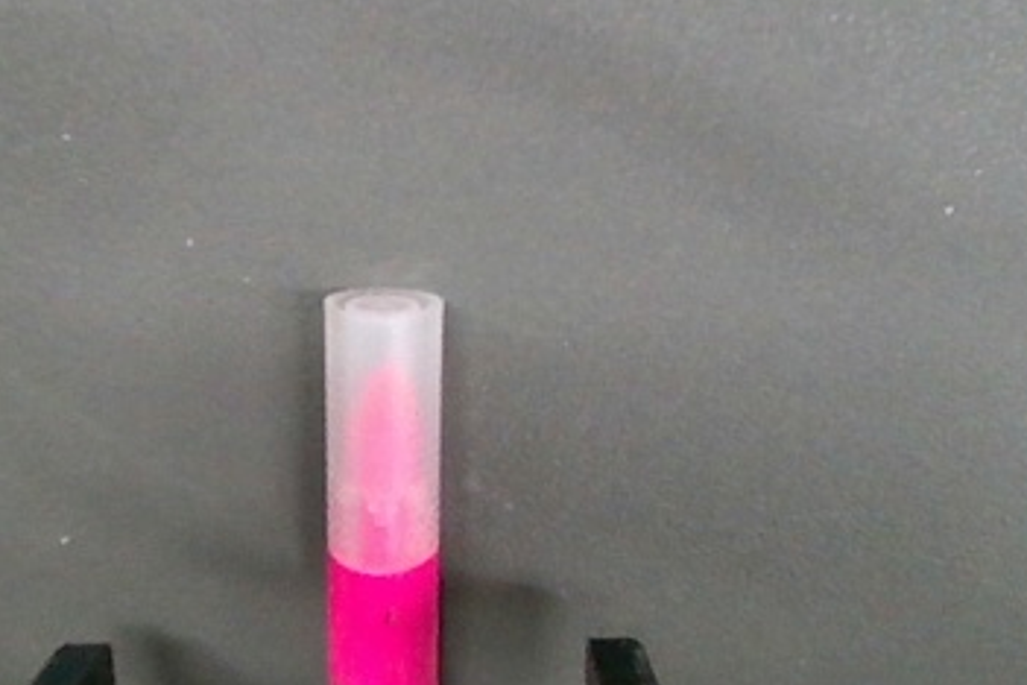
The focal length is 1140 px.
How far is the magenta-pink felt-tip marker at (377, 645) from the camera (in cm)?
15.4
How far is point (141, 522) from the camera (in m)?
0.159
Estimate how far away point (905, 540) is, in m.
0.154
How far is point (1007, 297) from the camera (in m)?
0.145
